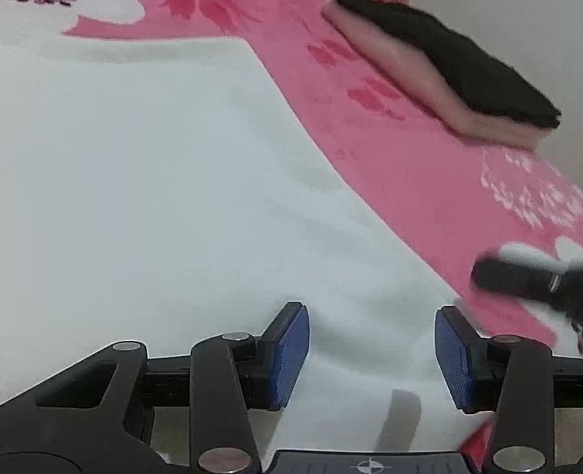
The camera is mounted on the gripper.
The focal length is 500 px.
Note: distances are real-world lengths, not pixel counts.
how far between the spot at pixel (558, 77) and the spot at pixel (306, 32) ~97.4 cm
Looking at this photo, what's the depth of the spot at pixel (174, 64)? ~27.2 cm
Under 300 cm from the camera, the spot at pixel (558, 77)? Yes or no? Yes
The spot at pixel (474, 202): how much farther than the spot at pixel (0, 6)? ~9.3 cm
What's the distance from my viewpoint to the spot at pixel (542, 237)? ~40.4 cm
Give me the depth of the spot at pixel (179, 87). ~25.4 cm
